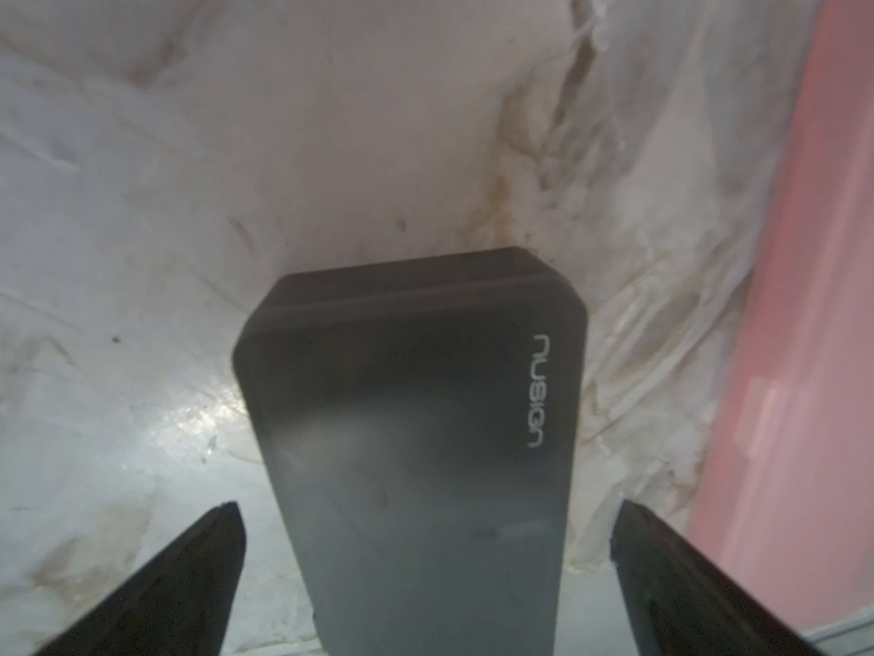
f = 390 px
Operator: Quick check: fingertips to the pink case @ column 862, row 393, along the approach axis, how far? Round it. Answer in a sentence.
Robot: In the pointing direction, the distance still to close between the jaws and the pink case @ column 862, row 393 is 2 centimeters.
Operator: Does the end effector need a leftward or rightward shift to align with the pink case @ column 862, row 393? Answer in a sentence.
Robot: Compared with the jaws, the pink case @ column 862, row 393 is off to the right.
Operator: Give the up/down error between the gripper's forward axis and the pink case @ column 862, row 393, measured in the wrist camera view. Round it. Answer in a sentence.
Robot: The up/down offset of the pink case @ column 862, row 393 from the tool axis, in the gripper's frame, is 2 centimeters up.
